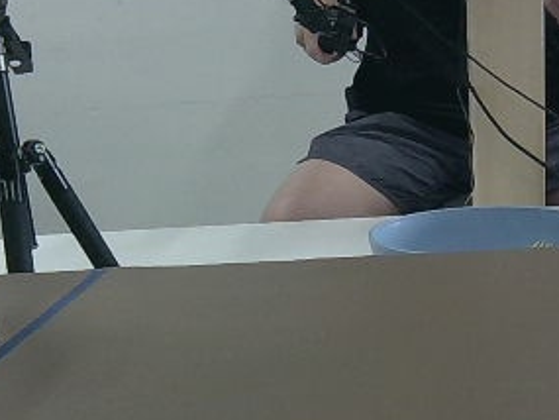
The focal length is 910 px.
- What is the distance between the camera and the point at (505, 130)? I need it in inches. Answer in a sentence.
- The distance from the camera to the point at (505, 130) is 48.8 inches.
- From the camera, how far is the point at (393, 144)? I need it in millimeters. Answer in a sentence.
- The point at (393, 144) sits 1504 millimeters from the camera.
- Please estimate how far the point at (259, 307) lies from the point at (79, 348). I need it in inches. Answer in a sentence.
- A string stretched from the point at (259, 307) to the point at (79, 348) would measure 4.6 inches.
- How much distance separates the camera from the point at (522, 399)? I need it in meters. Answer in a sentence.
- The z-distance from the camera to the point at (522, 399) is 0.398 meters.
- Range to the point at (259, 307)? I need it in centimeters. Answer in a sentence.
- The distance between the lens and the point at (259, 307) is 58.0 centimeters.
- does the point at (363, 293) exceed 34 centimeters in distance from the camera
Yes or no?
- Yes.
